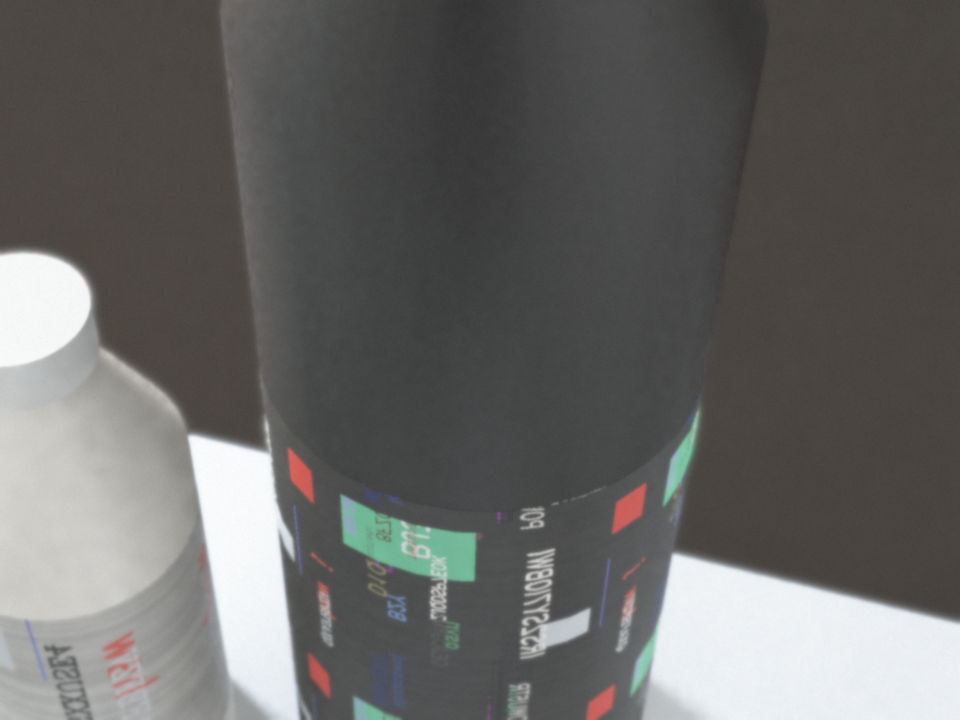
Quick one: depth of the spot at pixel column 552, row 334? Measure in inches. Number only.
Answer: 10.5
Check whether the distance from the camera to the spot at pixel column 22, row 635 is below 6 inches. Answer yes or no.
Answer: No.
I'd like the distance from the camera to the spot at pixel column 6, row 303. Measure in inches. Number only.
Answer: 12.9
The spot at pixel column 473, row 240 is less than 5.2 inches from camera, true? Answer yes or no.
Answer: No.
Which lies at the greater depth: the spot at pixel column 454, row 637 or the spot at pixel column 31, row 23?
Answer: spot at pixel column 31, row 23
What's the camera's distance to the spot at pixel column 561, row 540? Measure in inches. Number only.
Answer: 12.3
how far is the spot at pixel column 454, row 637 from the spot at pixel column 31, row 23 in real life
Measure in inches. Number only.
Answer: 26.0
